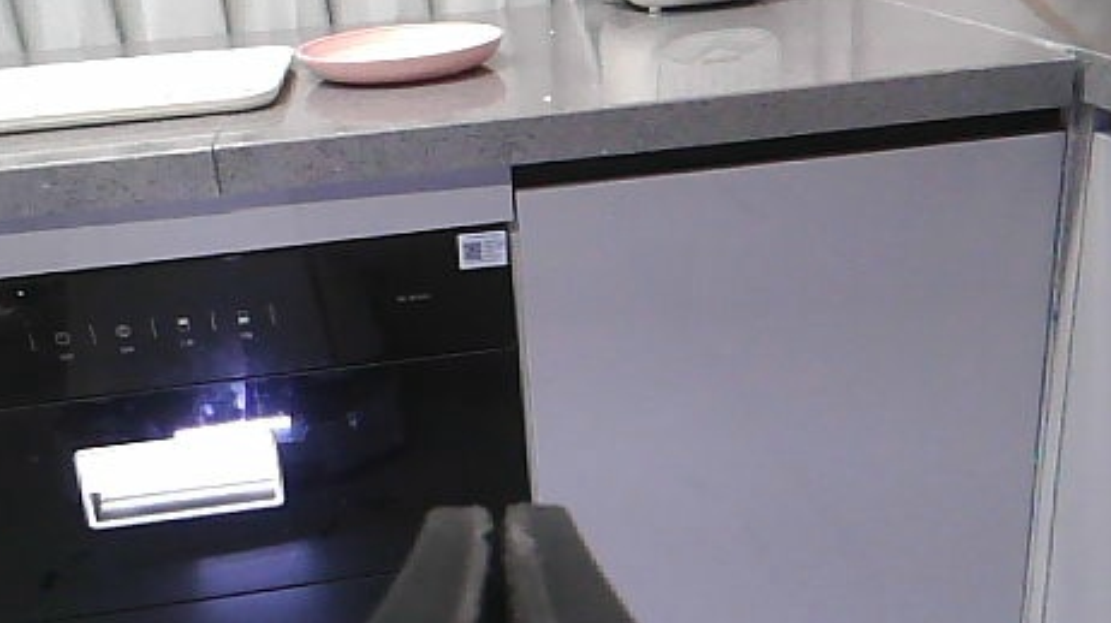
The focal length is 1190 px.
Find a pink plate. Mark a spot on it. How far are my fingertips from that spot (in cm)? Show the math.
Where the fingertips would meet: pixel (502, 597), depth ≈ 12.0 cm
Pink plate: pixel (455, 44), depth ≈ 118.5 cm
Forward = object depth − fingertip depth = 118.5 − 12.0 = 106.5 cm
Right of the fingertips ≈ -4.5 cm
Down from the fingertips ≈ -28.6 cm
Distance = √(forward² + right² + down²) = √(106.5² + (-4.5)² + (-28.6)²) = 110.4 cm
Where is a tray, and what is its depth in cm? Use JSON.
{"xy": [10, 99], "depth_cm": 112.6}
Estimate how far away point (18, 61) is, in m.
1.412
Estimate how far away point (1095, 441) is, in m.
1.017
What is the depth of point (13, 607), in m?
1.049
